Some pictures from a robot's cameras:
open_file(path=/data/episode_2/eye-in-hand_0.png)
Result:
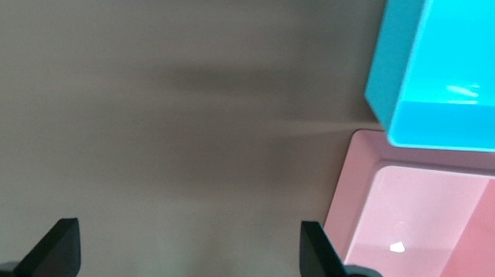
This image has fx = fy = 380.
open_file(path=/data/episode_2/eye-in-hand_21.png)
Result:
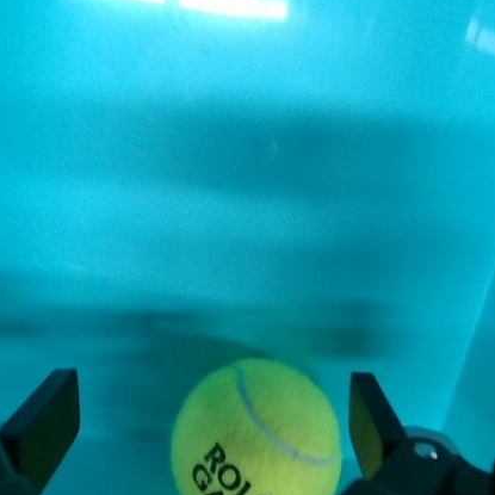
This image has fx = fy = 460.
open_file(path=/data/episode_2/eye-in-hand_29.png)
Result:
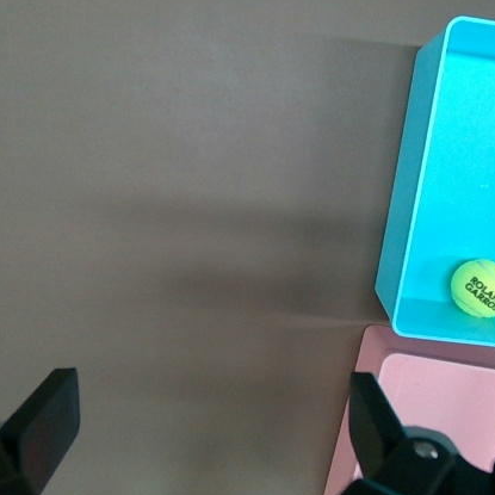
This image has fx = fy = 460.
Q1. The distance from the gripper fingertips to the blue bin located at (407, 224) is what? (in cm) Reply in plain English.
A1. The gap between the jaw tips and the blue bin located at (407, 224) is about 36.7 cm.

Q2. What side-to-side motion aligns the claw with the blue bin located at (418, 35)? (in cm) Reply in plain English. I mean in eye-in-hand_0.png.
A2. With respect to the gripper tips, the lateral displacement of the blue bin located at (418, 35) is 20.5 cm to the right.

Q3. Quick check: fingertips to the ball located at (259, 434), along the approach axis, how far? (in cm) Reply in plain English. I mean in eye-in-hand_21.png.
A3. The approach depth from the fingertips to the ball located at (259, 434) is about 0.6 cm.

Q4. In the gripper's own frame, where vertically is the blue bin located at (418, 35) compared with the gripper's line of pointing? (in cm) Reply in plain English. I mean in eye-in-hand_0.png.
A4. Viewed through the wrist-mounted camera, the blue bin located at (418, 35) is displaced vertically from the gripper's boresight by 9.3 cm up.

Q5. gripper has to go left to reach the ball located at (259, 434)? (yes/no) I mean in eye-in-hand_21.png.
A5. no

